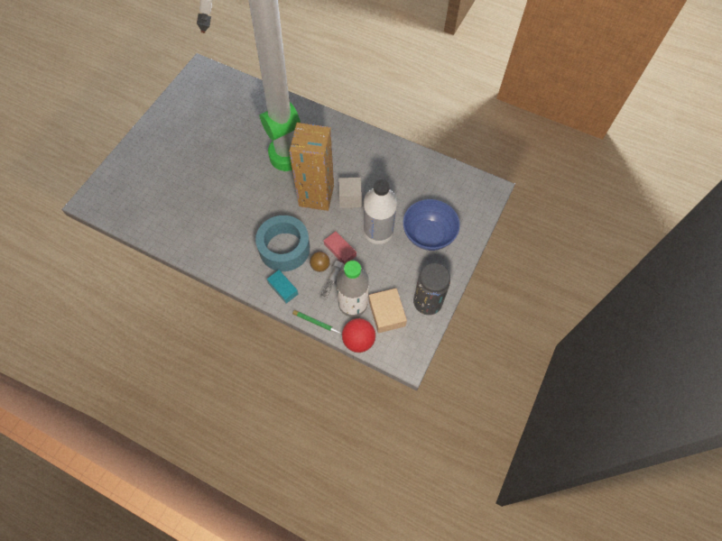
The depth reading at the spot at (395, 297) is 116.5 centimetres.
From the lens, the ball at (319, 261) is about 119.1 centimetres away.
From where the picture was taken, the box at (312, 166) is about 114.5 centimetres away.
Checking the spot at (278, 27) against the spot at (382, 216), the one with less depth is the spot at (278, 27).
